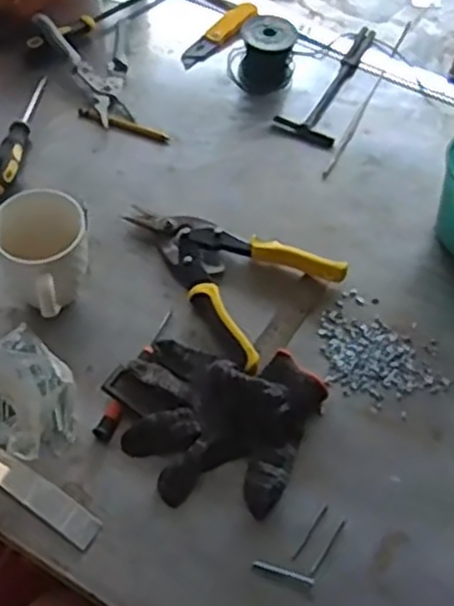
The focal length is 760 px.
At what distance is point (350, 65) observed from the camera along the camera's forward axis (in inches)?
38.51

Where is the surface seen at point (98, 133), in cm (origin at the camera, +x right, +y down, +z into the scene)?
(-15.3, -20.1, 88.8)

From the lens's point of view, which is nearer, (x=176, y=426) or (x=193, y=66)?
(x=176, y=426)

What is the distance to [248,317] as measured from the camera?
0.759 meters

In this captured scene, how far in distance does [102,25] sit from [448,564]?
76.7cm

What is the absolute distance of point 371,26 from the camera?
1.029 metres

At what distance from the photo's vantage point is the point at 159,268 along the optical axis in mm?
787

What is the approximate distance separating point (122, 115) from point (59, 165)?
10.3 cm

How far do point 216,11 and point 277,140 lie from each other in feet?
0.843

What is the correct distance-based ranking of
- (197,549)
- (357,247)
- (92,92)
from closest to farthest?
(197,549), (357,247), (92,92)

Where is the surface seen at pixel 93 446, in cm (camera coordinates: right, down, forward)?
(-11.8, 12.6, 68.9)

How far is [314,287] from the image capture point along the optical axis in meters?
0.786

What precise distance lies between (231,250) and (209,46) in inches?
13.46

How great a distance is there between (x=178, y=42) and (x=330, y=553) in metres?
0.664

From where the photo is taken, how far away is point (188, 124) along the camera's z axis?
904 mm

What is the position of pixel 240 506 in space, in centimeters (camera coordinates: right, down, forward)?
(1.1, 17.2, 66.6)

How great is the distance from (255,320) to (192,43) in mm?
441

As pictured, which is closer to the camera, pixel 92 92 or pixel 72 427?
pixel 72 427

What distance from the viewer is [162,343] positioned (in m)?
0.740

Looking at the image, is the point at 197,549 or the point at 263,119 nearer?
the point at 197,549

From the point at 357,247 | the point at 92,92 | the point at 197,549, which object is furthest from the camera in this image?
the point at 92,92

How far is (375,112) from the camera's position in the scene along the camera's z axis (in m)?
0.933

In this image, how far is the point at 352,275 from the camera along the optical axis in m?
0.796
